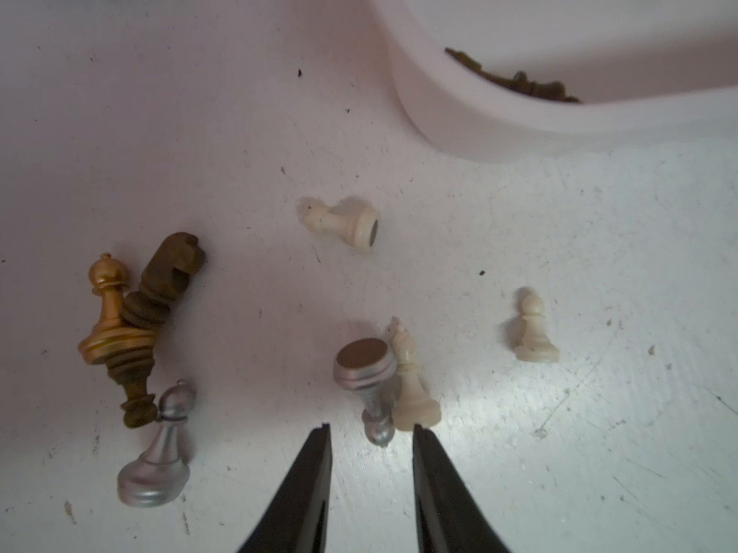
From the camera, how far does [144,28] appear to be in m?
0.131

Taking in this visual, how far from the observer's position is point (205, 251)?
135 mm

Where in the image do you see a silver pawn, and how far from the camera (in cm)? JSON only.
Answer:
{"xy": [155, 460], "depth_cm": 12.5}

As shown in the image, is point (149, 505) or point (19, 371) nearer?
point (149, 505)

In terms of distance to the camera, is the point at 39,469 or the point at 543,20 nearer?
the point at 543,20

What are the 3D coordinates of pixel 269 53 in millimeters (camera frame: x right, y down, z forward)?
(-42, -88, 129)

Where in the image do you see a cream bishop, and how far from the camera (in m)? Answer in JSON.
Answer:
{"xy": [411, 382], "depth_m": 0.131}

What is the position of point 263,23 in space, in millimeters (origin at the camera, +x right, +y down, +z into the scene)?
(-44, -99, 128)

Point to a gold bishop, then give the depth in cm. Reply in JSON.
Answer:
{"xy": [104, 306], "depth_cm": 12.6}

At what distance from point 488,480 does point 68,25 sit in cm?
26.0

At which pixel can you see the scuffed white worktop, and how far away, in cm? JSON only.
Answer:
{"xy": [643, 310], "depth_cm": 12.7}

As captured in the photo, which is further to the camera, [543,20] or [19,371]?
[19,371]

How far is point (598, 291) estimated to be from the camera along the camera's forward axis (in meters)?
0.127

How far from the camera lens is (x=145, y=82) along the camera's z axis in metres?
0.132

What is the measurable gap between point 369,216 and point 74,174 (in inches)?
5.27

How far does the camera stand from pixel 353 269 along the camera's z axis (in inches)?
5.19

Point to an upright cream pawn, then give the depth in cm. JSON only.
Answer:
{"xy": [533, 330], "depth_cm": 12.4}

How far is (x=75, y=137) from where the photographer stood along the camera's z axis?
5.33 inches

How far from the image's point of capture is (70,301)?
0.140 m

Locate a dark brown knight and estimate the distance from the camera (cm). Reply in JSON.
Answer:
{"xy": [169, 273], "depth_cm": 12.3}

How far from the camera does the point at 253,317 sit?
0.135 meters

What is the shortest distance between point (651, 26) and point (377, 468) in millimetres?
201
